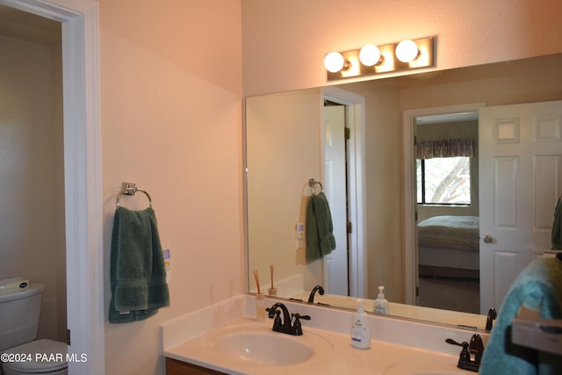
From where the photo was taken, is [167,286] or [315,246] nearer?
[167,286]

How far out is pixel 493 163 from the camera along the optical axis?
159 centimetres

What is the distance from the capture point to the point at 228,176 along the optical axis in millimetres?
2068

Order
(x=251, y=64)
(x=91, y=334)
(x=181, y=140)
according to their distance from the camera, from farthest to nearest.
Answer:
1. (x=251, y=64)
2. (x=181, y=140)
3. (x=91, y=334)

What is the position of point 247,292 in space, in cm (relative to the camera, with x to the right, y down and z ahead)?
(-18, 55, 215)

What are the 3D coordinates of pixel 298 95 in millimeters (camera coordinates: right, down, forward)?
(85, -457, 2018)

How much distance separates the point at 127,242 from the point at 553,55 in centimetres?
166

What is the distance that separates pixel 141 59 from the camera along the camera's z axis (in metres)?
1.62

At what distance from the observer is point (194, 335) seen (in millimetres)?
1836

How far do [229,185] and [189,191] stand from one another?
0.29m

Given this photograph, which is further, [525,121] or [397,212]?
[397,212]

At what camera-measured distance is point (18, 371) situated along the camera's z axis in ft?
7.61

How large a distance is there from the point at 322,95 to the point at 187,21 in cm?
70

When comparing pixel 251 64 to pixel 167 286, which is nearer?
pixel 167 286

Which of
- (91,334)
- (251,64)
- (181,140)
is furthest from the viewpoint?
(251,64)

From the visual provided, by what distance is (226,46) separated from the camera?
6.73ft

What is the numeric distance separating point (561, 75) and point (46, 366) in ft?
9.37

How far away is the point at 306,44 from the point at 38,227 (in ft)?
7.70

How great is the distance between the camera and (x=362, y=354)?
5.32ft

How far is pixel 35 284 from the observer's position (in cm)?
287

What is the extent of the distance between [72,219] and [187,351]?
71cm

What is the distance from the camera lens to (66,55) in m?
1.45

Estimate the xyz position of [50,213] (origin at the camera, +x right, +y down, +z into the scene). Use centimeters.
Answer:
(-171, 20, 303)
